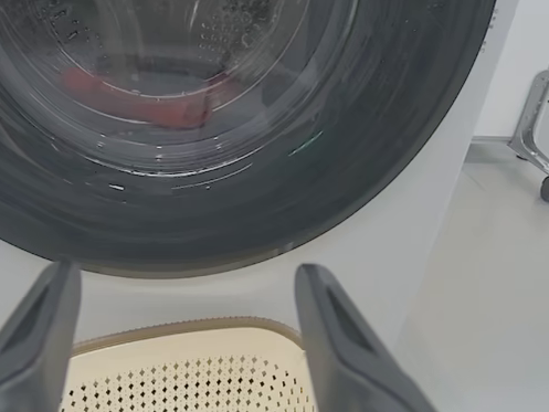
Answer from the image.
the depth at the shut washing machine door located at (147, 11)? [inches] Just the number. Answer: 17.3
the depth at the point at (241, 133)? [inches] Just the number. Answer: 18.3
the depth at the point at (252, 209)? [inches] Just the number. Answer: 17.7
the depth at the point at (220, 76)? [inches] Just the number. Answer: 19.0
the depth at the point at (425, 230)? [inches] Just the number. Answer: 22.0
